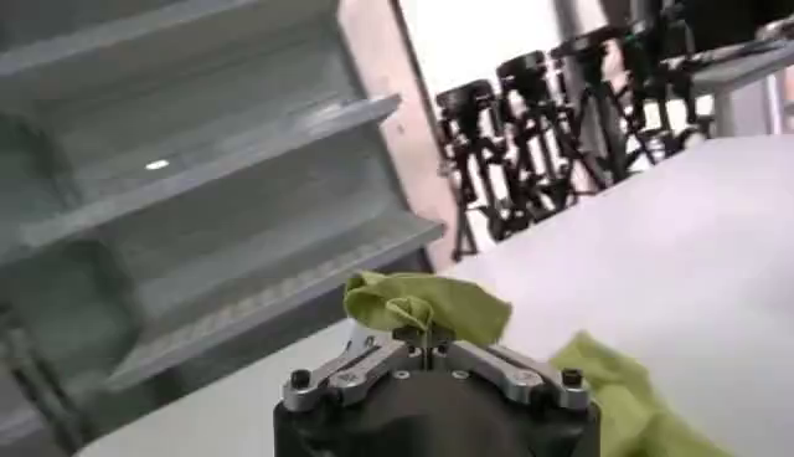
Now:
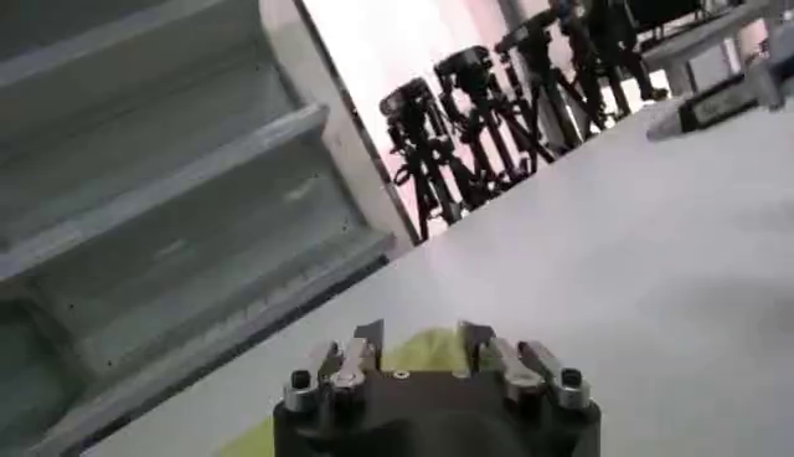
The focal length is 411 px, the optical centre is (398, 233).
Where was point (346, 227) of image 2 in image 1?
[391, 211]
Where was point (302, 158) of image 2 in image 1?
[356, 140]
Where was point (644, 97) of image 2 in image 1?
[689, 121]
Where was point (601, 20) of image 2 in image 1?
[659, 39]
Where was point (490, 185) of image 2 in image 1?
[534, 188]
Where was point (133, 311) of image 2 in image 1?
[187, 266]
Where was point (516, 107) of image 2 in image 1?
[563, 114]
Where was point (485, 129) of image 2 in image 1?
[534, 133]
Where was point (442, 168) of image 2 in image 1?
[491, 166]
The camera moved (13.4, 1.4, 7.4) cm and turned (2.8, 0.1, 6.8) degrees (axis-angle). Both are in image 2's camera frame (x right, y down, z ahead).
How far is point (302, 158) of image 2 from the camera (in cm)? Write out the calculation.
Same point in image 1: (356, 140)
Lens distortion: small
With the camera's turn undone = (356, 140) rotated by (-2.8, -0.1, -6.8) degrees = (346, 166)
Parallax in x = 346 - 302 = 44 px
Pixels from centre = 346 - 398 = -52 px
Depth = (focal length · move right - pixels from centre · move ahead) / parallax = (411 · 13.4 - (-52) · 7.4) / 44 = (5507.4 - (-384.8)) / 44 = 5892.2 / 44 = 133.9 cm
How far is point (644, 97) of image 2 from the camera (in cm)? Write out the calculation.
Same point in image 1: (689, 121)
Lens distortion: small
With the camera's turn undone = (689, 121) rotated by (-2.8, -0.1, -6.8) degrees = (670, 109)
Parallax in x = 670 - 644 = 26 px
Pixels from centre = 670 - 398 = 272 px
Depth = (focal length · move right - pixels from centre · move ahead) / parallax = (411 · 13.4 - 272 · 7.4) / 26 = (5507.4 - 2012.8) / 26 = 3494.6 / 26 = 134.4 cm
